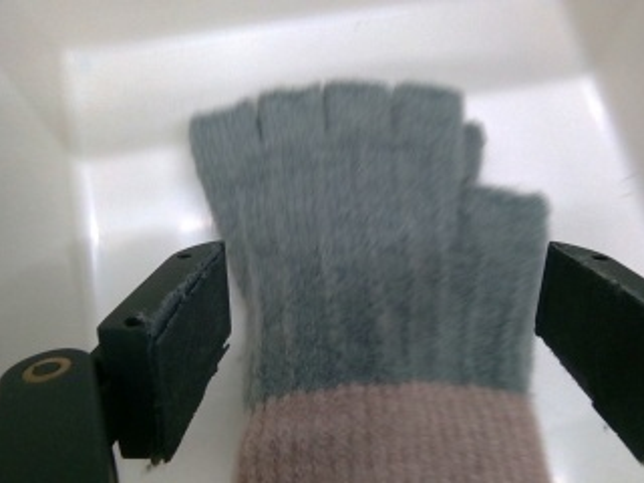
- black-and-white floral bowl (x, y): Not in frame.
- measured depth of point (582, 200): 165 mm.
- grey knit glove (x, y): (373, 272)
